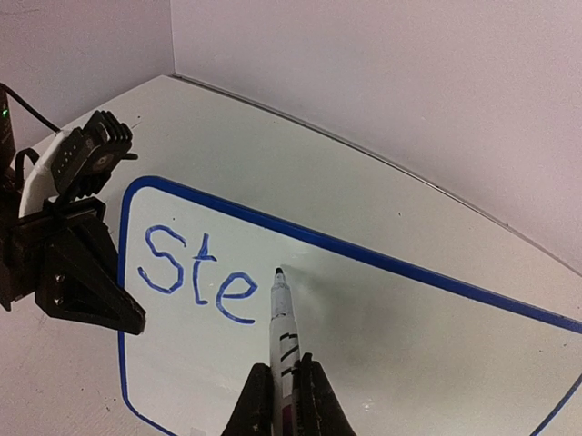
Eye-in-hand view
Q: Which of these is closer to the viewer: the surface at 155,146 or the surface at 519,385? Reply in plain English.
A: I'd say the surface at 519,385.
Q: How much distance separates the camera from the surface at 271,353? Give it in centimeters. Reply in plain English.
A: That's 9.8 cm.
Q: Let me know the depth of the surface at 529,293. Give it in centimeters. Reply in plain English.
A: About 35.7 cm.
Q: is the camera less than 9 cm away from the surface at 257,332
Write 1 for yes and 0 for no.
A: 0
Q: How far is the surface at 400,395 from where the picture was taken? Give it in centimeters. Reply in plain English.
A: Around 14.2 cm.
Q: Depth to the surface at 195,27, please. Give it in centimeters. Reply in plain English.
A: 61.9 cm from the camera.
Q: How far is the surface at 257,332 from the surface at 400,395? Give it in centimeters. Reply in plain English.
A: Close to 8.5 cm.
